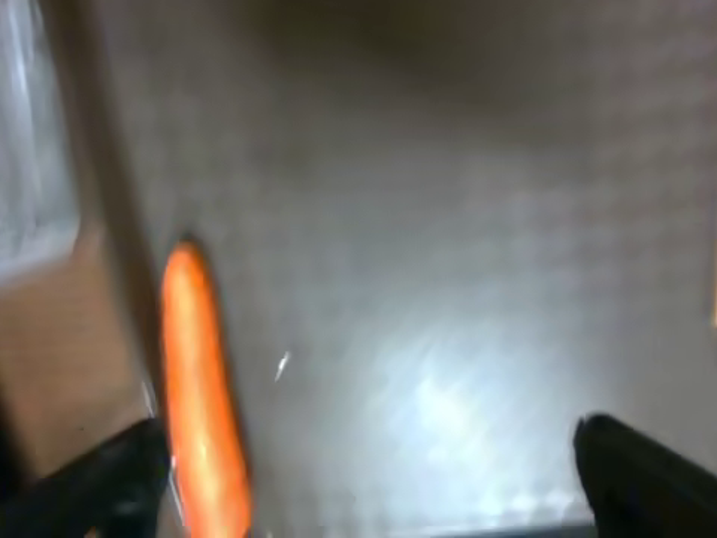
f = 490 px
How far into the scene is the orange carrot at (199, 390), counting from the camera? 22.0 cm
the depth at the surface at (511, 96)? 19.2 cm
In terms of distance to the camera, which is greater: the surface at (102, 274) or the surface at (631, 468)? the surface at (102, 274)
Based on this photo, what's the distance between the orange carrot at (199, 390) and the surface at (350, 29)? 16.6 cm
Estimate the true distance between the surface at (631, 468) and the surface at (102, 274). 21.3 cm
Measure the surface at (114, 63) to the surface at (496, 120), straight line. 15.5 cm
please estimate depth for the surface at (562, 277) 20.9 cm
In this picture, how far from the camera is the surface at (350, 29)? 18.9 cm
